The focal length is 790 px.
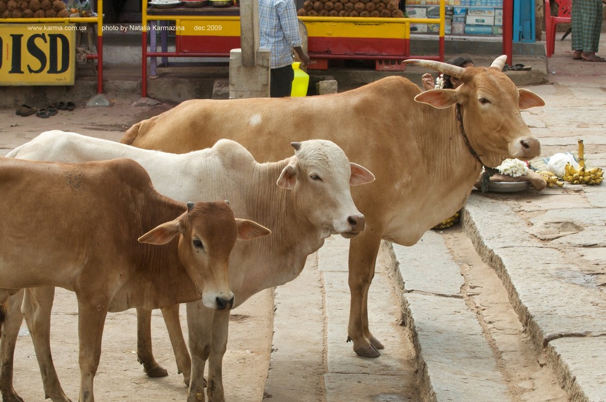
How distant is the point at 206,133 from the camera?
534cm

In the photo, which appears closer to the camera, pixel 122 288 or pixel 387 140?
pixel 122 288

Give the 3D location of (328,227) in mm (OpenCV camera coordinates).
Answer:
(136, 144, 4285)

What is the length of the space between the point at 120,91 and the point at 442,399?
10567 mm

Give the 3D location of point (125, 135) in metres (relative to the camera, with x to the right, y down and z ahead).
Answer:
(-1.21, -0.45, 5.42)

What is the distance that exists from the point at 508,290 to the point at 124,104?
29.8 feet

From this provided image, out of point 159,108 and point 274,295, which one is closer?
point 274,295

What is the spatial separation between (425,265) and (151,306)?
9.72 ft

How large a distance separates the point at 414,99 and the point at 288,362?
193 centimetres

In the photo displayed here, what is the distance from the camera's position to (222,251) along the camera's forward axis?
376 cm

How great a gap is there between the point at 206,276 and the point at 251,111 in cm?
184

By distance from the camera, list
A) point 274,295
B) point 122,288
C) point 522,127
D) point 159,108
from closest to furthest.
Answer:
1. point 122,288
2. point 522,127
3. point 274,295
4. point 159,108

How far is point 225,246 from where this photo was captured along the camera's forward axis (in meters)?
3.77

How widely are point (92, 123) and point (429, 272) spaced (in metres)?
7.39

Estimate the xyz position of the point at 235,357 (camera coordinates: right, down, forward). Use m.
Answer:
(-0.45, 1.04, 5.29)

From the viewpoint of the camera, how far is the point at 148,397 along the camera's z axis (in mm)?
4637

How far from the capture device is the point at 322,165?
4254 mm

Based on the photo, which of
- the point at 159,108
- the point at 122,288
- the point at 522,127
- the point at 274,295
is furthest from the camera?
the point at 159,108

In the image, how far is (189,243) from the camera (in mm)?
3820

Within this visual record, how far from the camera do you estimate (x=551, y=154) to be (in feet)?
29.5

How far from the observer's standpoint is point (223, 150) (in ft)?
14.8

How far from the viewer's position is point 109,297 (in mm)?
3875

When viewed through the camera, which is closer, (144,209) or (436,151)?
(144,209)
